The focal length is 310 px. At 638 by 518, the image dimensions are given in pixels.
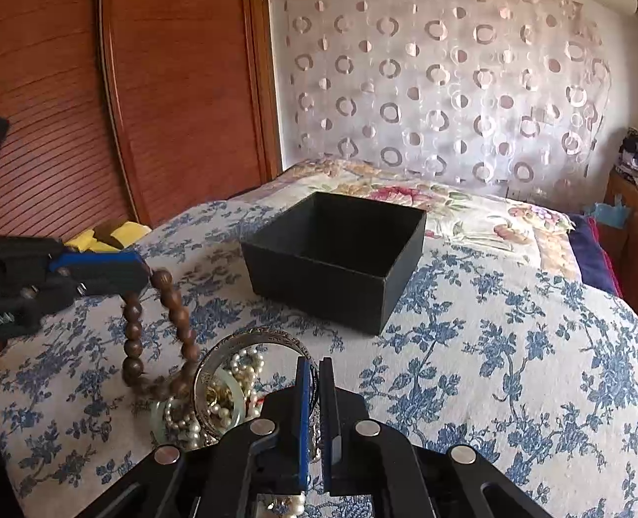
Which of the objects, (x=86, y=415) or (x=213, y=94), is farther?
(x=213, y=94)

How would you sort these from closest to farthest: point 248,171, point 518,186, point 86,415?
1. point 86,415
2. point 248,171
3. point 518,186

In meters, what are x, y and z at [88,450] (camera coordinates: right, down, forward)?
(-0.172, 0.135, 0.142)

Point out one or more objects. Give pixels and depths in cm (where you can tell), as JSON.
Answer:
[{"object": "wooden bead bracelet", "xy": [161, 334]}, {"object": "open black box", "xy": [341, 255], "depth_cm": 34.4}, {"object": "blue floral bedspread", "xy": [514, 354], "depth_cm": 19.9}]

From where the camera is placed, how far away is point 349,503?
0.412 feet

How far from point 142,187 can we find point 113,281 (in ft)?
3.006

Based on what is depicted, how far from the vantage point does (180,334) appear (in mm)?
170

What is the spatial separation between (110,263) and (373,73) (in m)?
2.156

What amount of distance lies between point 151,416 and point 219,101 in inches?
48.24

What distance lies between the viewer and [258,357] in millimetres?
217

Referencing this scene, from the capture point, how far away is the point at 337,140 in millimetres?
2184

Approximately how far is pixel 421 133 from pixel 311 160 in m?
0.876

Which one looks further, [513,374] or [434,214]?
[434,214]

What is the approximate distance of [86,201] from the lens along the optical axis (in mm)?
717

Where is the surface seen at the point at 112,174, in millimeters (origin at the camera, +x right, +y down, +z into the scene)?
(-648, -287, 785)

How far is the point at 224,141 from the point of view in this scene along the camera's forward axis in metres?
1.182

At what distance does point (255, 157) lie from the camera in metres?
1.380

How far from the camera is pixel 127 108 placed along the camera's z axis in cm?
73.1
